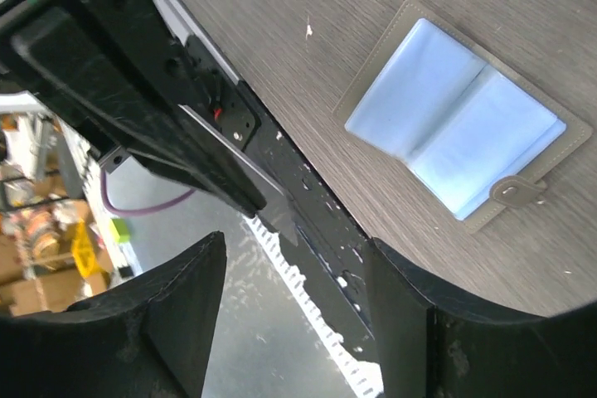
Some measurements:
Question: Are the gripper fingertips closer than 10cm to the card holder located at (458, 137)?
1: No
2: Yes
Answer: 1

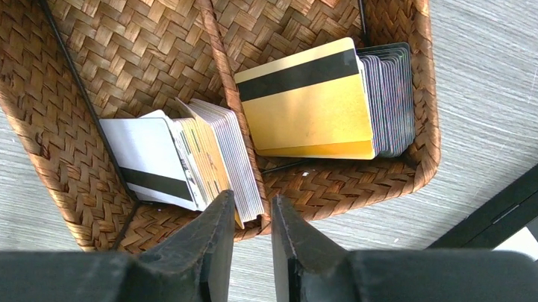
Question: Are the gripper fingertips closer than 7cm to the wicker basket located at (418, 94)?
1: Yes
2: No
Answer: 2

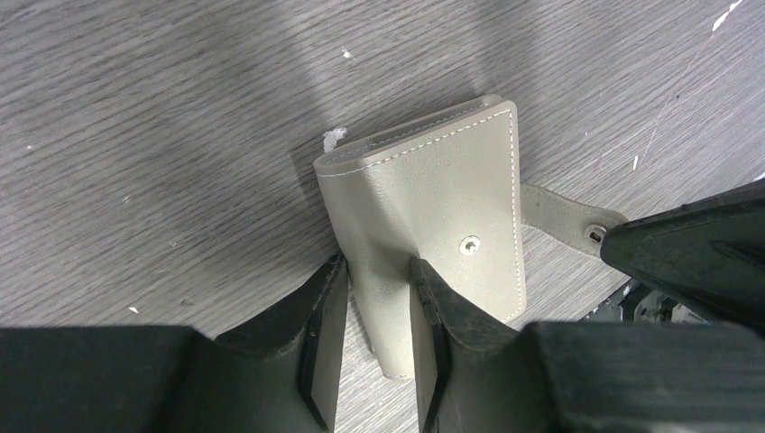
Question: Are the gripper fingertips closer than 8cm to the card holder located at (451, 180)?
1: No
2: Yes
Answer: 2

